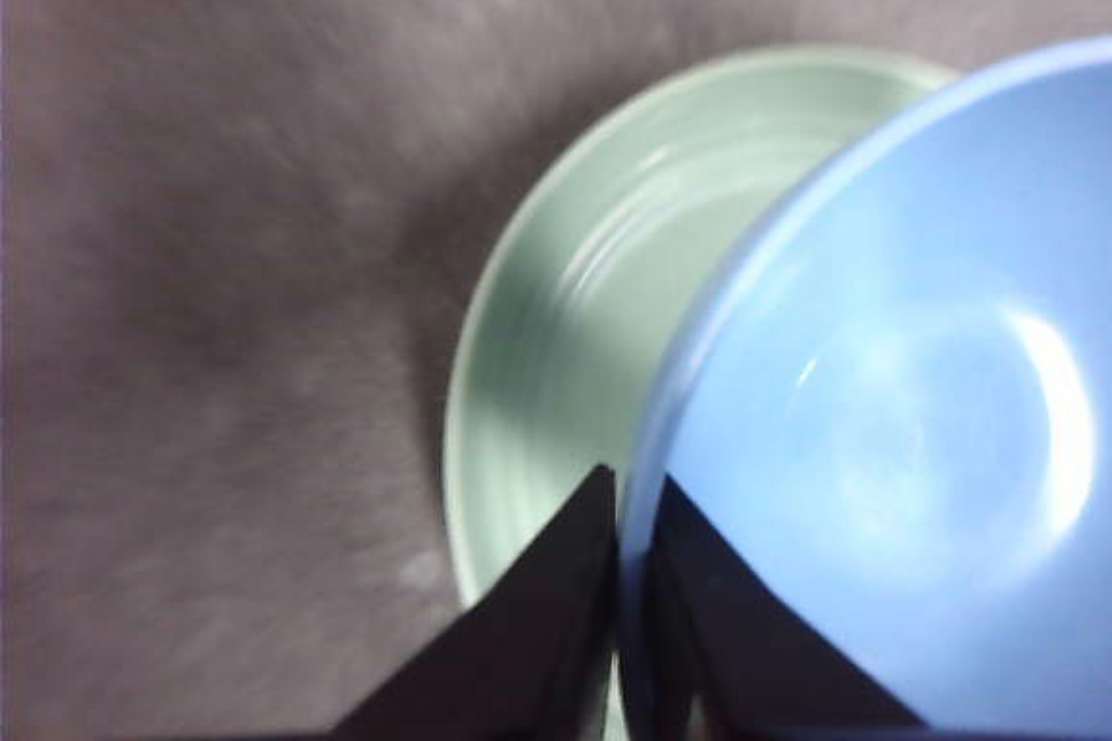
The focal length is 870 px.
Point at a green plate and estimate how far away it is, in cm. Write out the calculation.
Location: (608, 249)
Edge pixels: (445, 488), (813, 46)
Size in pixels = √((813 - 445)² + (488 - 46)²) = 575 px
True size ≈ 14.2 cm
Depth = focal length · true size / size in pixels = 870 · 14.2 / 575 = 21.5 cm
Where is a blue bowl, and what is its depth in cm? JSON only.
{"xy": [943, 399], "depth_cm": 16.5}
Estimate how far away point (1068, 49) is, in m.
0.12
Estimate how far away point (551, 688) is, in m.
0.07
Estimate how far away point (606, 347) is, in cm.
22.0
